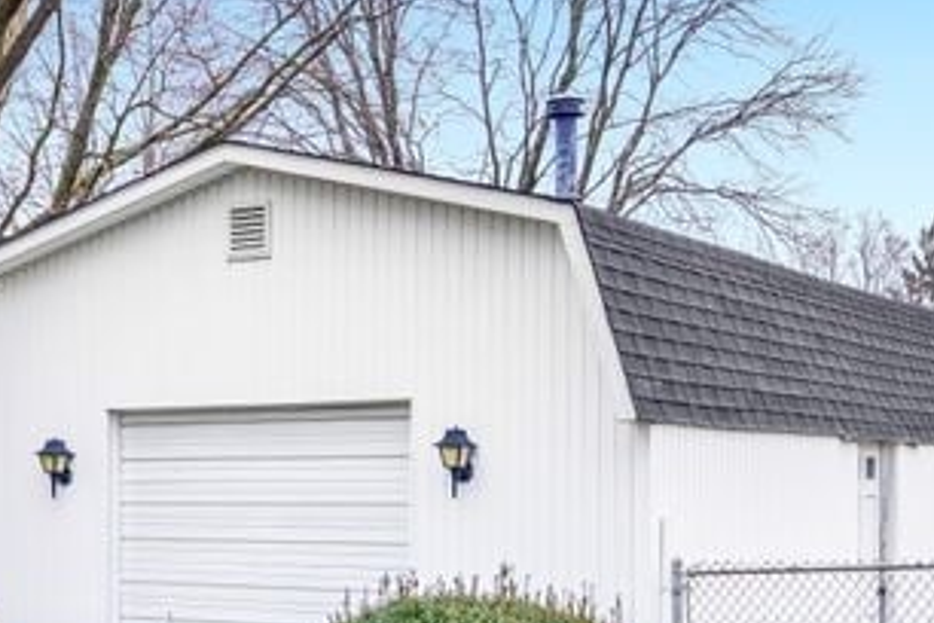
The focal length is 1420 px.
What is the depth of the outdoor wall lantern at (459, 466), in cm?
806.2
